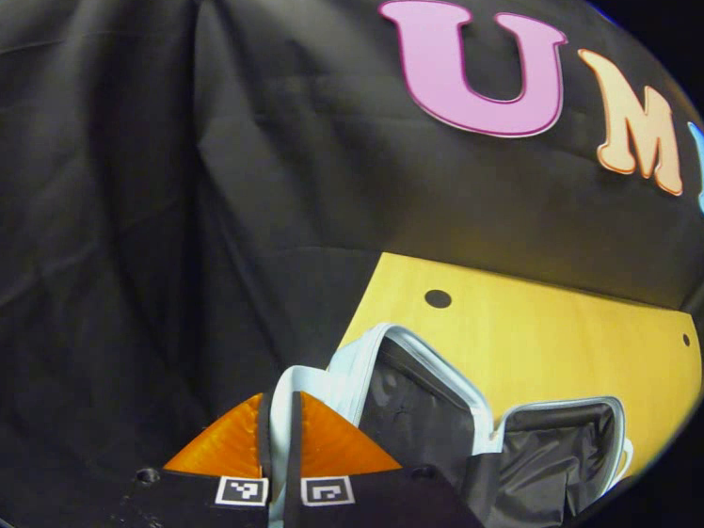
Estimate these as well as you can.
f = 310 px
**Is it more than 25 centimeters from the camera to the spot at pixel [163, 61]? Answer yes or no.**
yes

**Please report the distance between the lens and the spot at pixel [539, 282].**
It's about 59.9 centimeters away.

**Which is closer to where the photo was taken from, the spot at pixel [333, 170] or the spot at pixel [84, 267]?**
The spot at pixel [84, 267], I think.

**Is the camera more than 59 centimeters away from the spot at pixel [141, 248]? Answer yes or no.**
no

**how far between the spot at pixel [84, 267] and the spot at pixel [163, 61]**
It comes to 41.0 centimeters.

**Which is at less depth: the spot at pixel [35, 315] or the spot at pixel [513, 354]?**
the spot at pixel [35, 315]

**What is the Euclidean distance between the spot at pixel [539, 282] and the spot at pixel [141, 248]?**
Straight line: 80.4 centimeters.

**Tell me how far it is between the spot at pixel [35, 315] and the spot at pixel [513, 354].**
Roughly 71.3 centimeters in a straight line.

